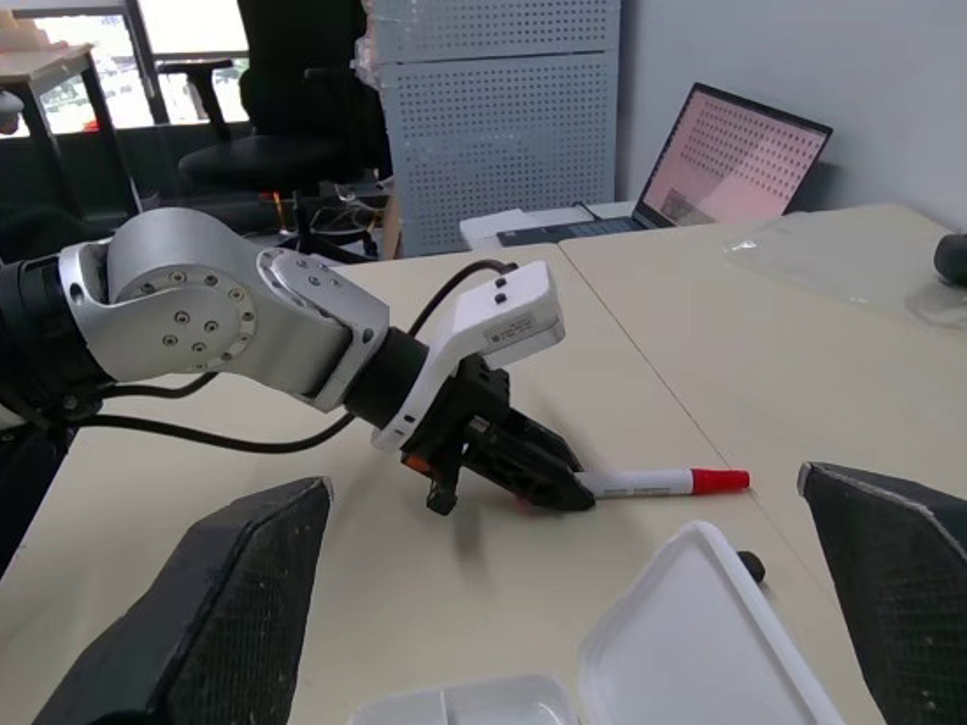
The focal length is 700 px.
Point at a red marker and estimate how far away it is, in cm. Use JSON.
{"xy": [676, 481], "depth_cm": 38.1}
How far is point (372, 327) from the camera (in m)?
0.310
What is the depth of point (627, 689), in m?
0.246
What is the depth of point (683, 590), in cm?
22.1
